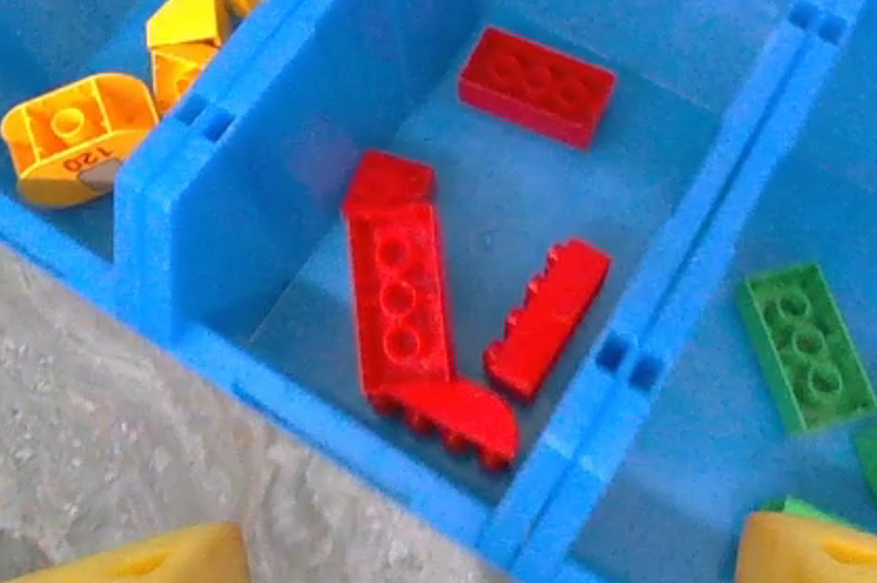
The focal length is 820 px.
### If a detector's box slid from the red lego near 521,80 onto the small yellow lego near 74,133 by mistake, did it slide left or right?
Left.

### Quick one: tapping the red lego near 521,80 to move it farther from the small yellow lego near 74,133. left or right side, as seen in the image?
Left.

